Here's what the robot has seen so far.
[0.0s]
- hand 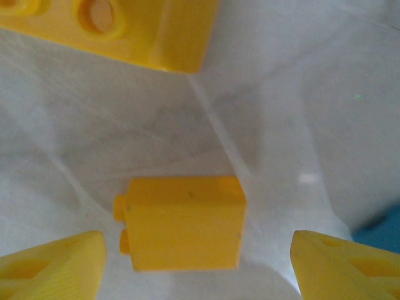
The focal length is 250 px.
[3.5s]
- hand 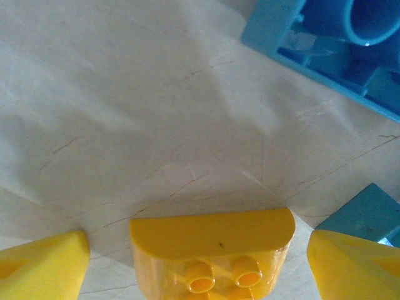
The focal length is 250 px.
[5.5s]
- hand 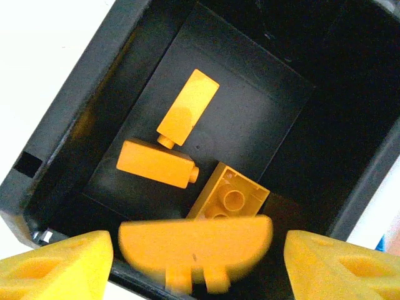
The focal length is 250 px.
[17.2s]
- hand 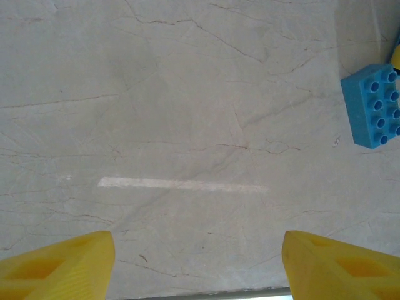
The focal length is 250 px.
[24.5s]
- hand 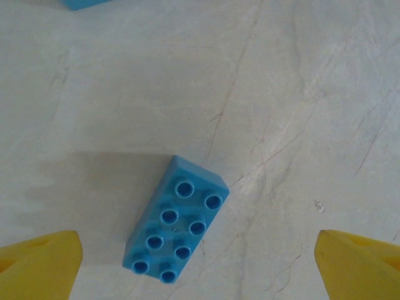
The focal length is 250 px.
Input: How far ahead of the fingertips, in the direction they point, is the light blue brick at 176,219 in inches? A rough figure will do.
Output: 1 inch
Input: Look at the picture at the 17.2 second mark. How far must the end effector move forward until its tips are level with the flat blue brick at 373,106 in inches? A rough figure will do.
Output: 5 inches
